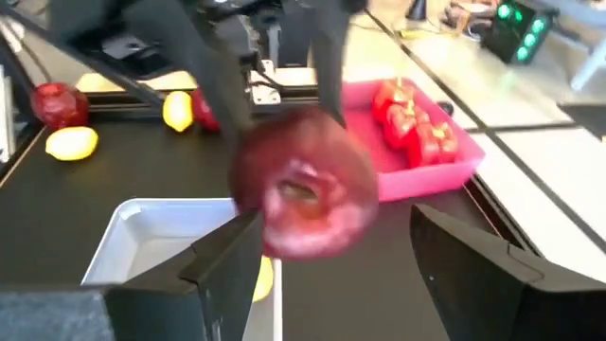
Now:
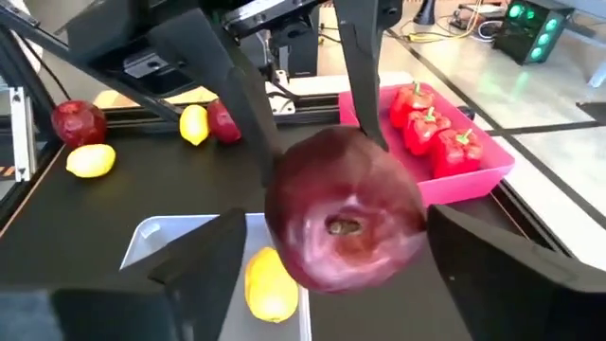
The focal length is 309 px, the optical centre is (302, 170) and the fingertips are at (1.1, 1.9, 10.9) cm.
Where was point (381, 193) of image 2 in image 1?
[332, 161]
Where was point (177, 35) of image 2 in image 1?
[150, 15]
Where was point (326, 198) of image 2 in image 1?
[280, 164]
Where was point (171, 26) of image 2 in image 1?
[145, 6]
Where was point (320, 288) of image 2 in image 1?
[276, 253]
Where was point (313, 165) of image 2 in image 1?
[273, 136]
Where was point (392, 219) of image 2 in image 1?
[343, 187]
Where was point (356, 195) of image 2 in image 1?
[309, 163]
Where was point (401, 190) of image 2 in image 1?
[353, 160]
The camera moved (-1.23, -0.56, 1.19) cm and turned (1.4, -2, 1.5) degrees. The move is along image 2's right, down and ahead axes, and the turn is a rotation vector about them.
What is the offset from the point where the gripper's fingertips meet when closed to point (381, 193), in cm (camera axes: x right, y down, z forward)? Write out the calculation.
In image 1: (332, 161)
Lens distortion: small
With the camera's turn undone = (332, 161) rotated by (-1.4, 2, -1.5) degrees = (343, 168)
Disparity in x = 343 − 381 = -38 px
Pixels from centre = 343 − 302 = 41 px
Depth = (focal length × move right − pixels from centre × move ahead) / disparity = (309 × (-1.23) − 41 × 1.19) / (-38) = (-380.07 − 48.79) / (-38) = -428.86 / (-38) = 11.3 cm
Right of the camera = (x − centre x) × depth / focal length = (381 − 302) × 11.3 / 309 = 2.9 cm
Down from the camera = (y − centre y) × depth / focal length = (193 − 170) × 11.3 / 309 = 0.8 cm
Offset = (right, down, depth) − fingertips = (2.9, 0.8, 11.3) − (1.1, 1.9, 10.9) = (1.8, -1.1, 0.4) cm
Between the fingers? maybe
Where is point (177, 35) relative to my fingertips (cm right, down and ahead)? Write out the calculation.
In image 1: (150, 15)
Lens distortion: small
With the camera's turn undone = (150, 15) rotated by (-1.4, 2, -1.5) degrees = (161, 31)
Disparity in x = 161 − 177 = -16 px
Pixels from centre = 161 − 302 = -141 px
Depth = (focal length × move right − pixels from centre × move ahead) / disparity = (309 × (-1.23) − (-141) × 1.19) / (-16) = (-380.07 − (-167.79)) / (-16) = -212.28 / (-16) = 13.3 cm
Right of the camera = (x − centre x) × depth / focal length = (177 − 302) × 13.3 / 309 = -5.4 cm
Down from the camera = (y − centre y) × depth / focal length = (35 − 170) × 13.3 / 309 = -5.8 cm
Offset = (right, down, depth) − fingertips = (-5.4, -5.8, 13.3) − (1.1, 1.9, 10.9) = (-6.5, -7.7, 2.4) cm
Between the fingers? no
